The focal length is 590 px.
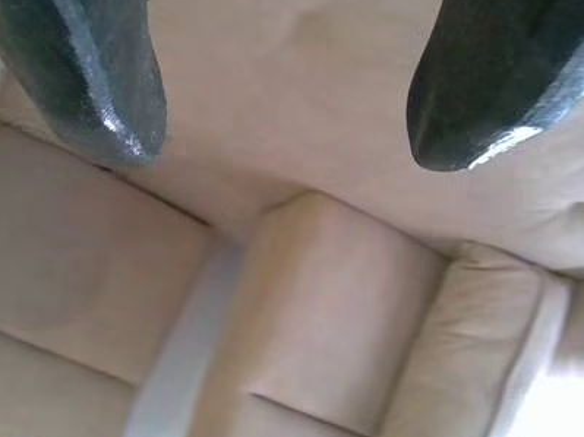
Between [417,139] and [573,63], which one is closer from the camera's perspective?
[573,63]

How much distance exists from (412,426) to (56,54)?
1040 mm

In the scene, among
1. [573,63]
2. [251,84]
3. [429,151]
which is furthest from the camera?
[251,84]

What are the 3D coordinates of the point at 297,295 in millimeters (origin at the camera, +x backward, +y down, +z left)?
(-975, 125, -8)

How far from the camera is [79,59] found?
0.062m

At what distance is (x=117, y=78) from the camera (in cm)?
7.0

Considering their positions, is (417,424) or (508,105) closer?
(508,105)

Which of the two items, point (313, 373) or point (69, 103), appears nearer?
point (69, 103)

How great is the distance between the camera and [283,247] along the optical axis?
3.373 feet

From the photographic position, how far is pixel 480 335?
106.2cm

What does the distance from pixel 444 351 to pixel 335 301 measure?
236 millimetres

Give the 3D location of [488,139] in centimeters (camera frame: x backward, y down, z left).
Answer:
(-8.6, -1.1, -2.7)

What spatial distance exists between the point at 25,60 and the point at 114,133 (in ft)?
0.058

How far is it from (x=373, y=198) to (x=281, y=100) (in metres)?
0.261

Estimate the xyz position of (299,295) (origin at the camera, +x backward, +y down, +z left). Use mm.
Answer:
(-975, 125, -10)

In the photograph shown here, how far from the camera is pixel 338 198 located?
3.387 feet

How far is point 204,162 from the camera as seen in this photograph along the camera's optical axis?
101.7cm

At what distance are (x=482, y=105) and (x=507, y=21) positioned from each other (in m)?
0.014

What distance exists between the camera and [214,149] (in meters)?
0.968

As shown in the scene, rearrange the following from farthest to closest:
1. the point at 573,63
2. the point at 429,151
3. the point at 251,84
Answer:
1. the point at 251,84
2. the point at 429,151
3. the point at 573,63

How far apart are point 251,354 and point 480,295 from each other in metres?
0.414

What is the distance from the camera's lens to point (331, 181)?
98.5cm

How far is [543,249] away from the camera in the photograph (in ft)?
3.375
